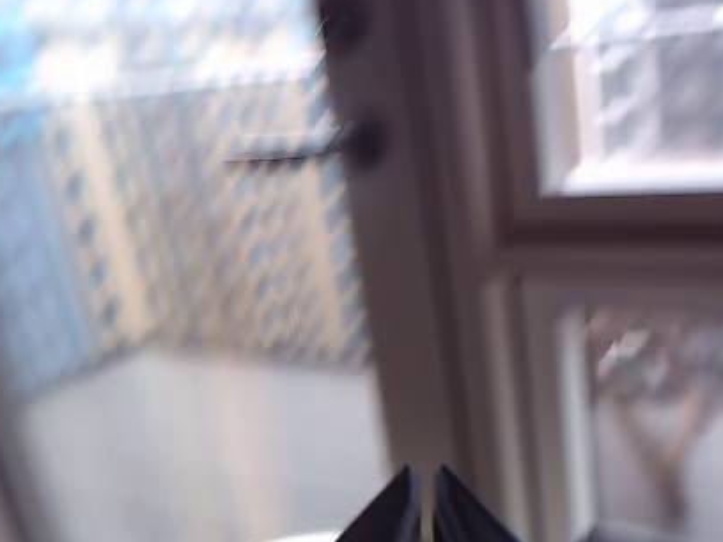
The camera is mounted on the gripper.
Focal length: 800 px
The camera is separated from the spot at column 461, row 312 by 81 cm.
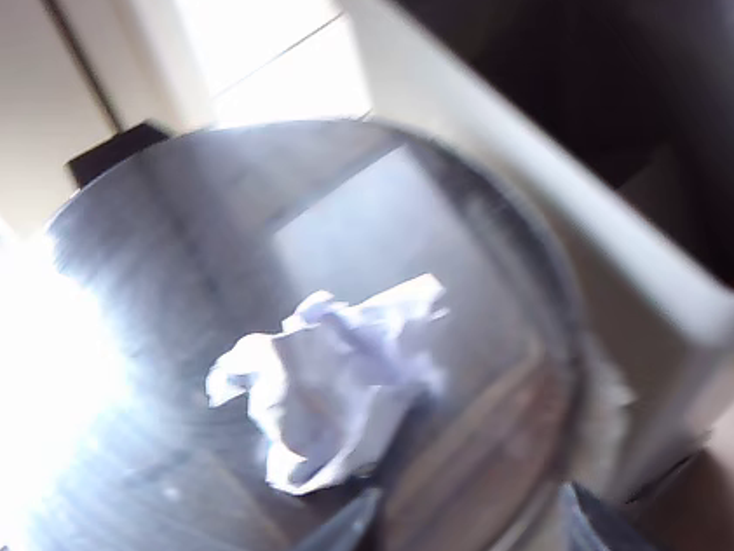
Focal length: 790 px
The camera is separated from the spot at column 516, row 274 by 39 cm.
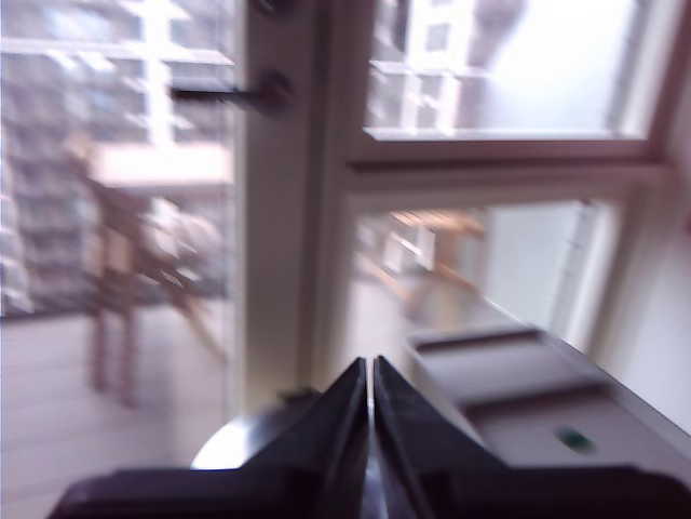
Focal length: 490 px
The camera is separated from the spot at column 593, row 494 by 5 cm.
